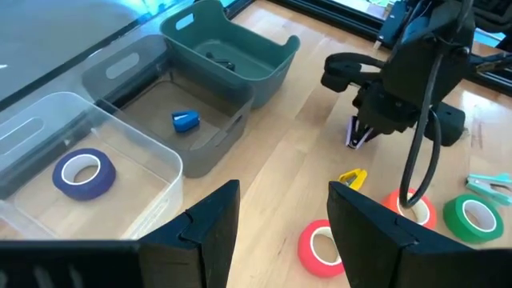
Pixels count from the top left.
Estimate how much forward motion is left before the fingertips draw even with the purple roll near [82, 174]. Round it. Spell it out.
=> twenty centimetres
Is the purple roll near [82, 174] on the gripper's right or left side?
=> left
